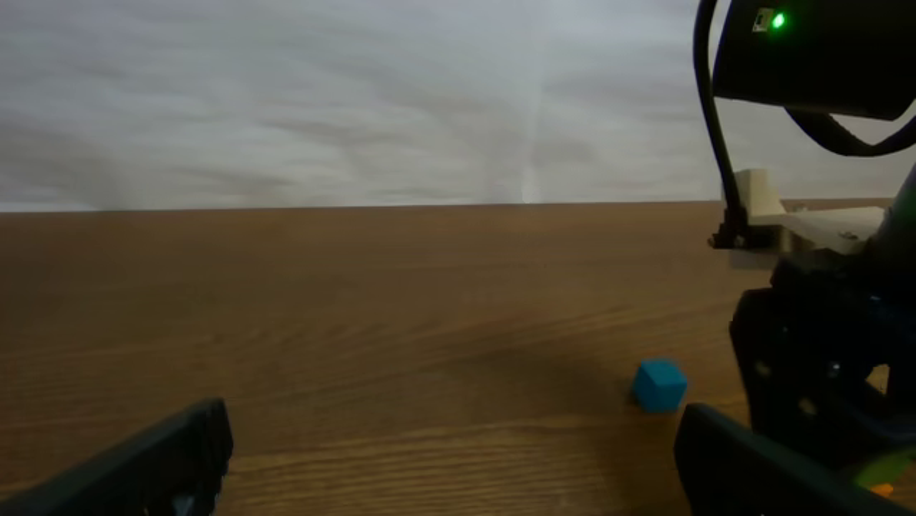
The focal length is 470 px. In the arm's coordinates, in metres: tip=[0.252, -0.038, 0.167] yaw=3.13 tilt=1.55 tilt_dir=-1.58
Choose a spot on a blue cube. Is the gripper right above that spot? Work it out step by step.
Blue cube: at (659, 386)
Going straight down, the gripper lands: below the picture
Gap right in the picture ~ 0.150 m
Gap up in the picture ~ 0.192 m
Picture right, in the arm's axes = (cos(yaw), sin(yaw)) = (cos(3.13), sin(3.13)) = (-1.000, 0.012)
Picture up, in the arm's axes = (-sin(yaw), cos(yaw)) = (-0.012, -1.000)
Move = gap right * picture right + gap up * picture up = 0.150 * (-1.000, 0.012) + 0.192 * (-0.012, -1.000) = (-0.152, -0.190) m
Goal = tip + move = (0.252, -0.038) + (-0.152, -0.190) = (0.100, -0.228) m
Distance to move = sqrt((-0.152)**2 + (-0.190)**2) = 0.243 m
Lined up (within 0.02 m)? 0.243 >= 0.02, so no
